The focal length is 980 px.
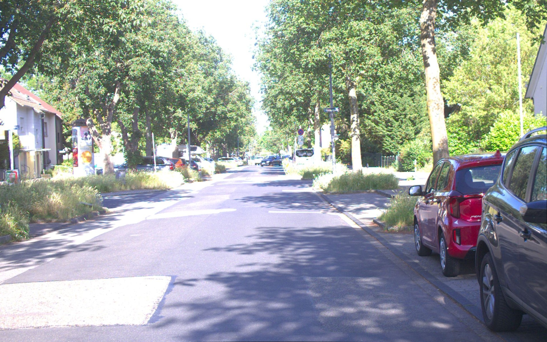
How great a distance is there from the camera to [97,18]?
27811mm

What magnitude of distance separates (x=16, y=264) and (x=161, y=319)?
6.03 meters

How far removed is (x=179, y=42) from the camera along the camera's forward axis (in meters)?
50.8

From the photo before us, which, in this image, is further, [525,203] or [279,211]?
[279,211]

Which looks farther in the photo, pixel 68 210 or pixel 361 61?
pixel 361 61

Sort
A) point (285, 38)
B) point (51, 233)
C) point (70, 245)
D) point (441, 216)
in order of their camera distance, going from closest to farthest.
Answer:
point (441, 216) → point (70, 245) → point (51, 233) → point (285, 38)

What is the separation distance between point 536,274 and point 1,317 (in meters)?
5.29

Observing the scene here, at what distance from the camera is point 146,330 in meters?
8.50

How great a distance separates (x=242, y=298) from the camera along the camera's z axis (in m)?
10.5

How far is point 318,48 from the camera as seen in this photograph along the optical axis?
37.8m

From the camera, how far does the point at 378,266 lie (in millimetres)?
13445

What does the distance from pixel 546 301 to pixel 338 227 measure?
13.7 m

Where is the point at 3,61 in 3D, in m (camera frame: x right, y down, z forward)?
(-7.56, -2.98, 27.54)

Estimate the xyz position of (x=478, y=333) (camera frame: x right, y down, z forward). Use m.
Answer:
(1.80, 1.44, 8.51)

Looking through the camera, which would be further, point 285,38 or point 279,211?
point 285,38

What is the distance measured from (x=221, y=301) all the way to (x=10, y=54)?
1915cm

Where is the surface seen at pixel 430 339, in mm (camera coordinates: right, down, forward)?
(1324, 1423, 8152)

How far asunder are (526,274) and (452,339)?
1263 millimetres

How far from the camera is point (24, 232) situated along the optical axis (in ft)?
66.2

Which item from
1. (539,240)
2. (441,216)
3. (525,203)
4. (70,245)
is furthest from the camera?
(70,245)

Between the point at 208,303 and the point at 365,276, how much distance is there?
308 centimetres

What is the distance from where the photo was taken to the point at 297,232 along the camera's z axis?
1916 centimetres

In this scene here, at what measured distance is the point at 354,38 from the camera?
120 ft
